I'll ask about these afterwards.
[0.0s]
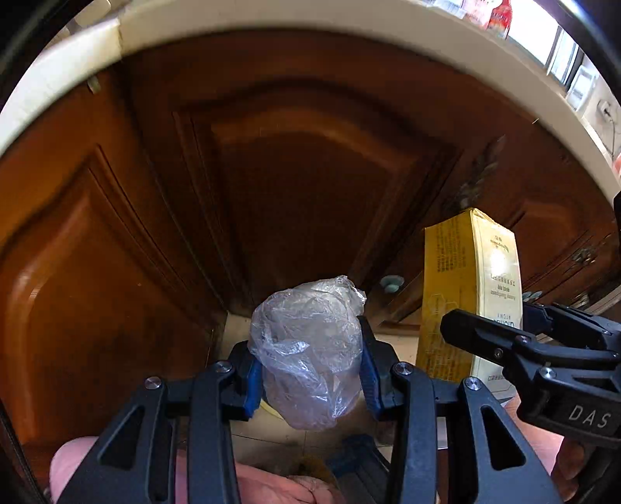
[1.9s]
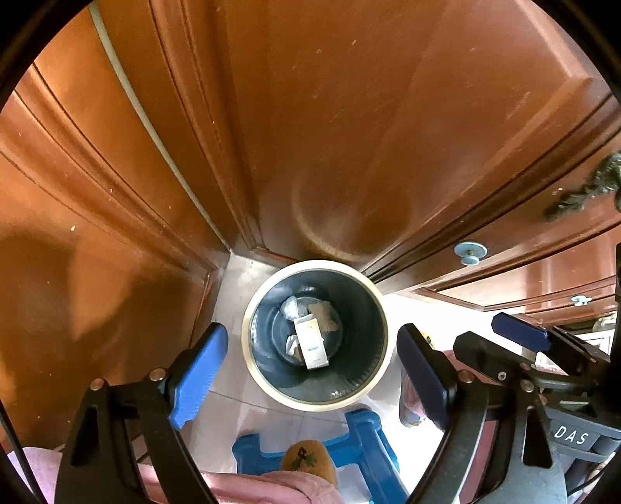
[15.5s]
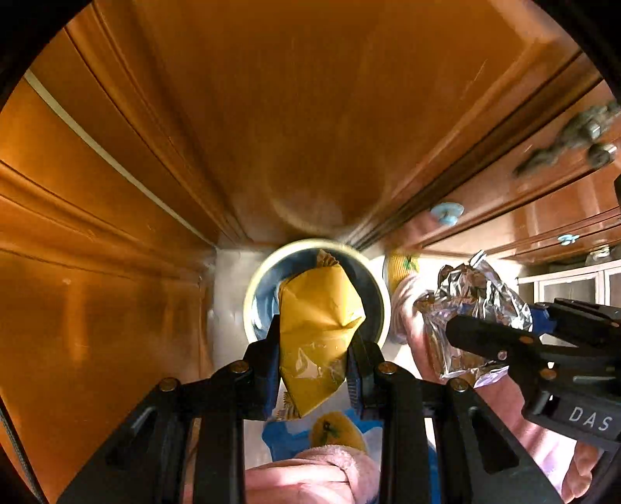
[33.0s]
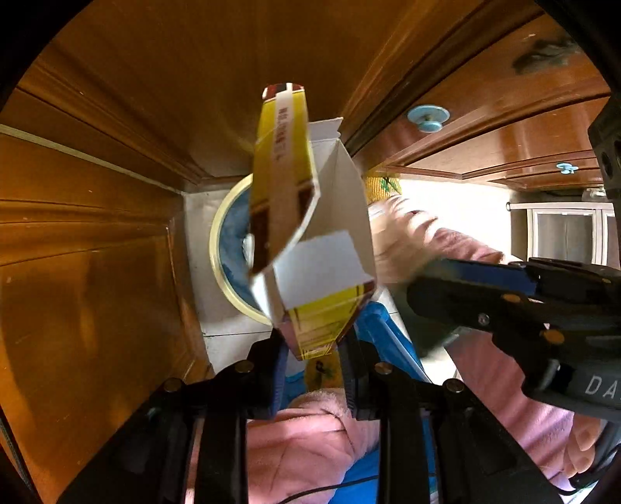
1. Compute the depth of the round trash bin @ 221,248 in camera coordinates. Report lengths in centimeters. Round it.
35
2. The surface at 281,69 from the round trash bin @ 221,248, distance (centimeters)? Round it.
28
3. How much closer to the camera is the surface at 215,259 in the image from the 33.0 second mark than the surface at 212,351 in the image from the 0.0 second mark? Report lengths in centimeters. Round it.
22
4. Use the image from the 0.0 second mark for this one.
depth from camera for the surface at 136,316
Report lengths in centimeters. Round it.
23
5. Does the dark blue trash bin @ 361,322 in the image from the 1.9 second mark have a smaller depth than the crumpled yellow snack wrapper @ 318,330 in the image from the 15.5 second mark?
no
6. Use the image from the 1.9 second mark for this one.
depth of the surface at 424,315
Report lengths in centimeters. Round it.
58
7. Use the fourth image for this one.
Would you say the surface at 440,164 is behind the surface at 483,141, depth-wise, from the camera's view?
yes
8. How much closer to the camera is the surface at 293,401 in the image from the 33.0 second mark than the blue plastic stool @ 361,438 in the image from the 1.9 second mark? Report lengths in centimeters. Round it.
10
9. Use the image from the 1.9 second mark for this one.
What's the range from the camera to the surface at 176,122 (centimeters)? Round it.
15
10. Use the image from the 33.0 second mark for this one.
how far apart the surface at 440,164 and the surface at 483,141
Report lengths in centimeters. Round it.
16
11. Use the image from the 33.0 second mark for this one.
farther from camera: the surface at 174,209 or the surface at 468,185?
surface at 468,185
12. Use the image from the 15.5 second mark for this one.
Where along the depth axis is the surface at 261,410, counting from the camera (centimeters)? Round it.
6
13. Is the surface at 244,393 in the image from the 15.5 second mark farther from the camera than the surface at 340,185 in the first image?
no
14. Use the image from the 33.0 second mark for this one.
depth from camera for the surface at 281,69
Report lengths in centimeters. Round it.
12
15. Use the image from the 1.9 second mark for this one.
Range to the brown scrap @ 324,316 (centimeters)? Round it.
54
